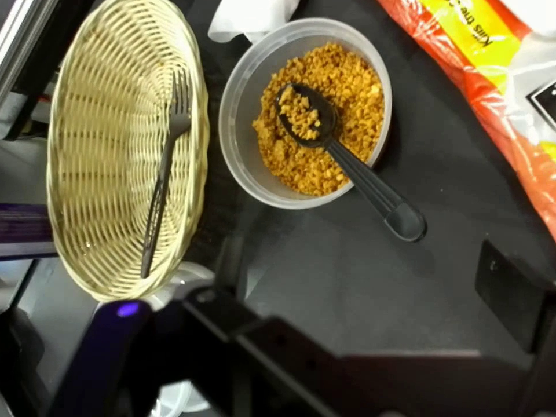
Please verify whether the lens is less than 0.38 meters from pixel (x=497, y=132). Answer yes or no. yes
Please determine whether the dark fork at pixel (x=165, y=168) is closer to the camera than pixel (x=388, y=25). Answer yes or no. no
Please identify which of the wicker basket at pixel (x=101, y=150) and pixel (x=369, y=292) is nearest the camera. pixel (x=369, y=292)
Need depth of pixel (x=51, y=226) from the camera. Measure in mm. roughly 362 millimeters
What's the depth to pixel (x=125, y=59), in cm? roughly 36.7 centimeters
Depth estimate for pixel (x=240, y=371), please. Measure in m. roughly 0.094 meters
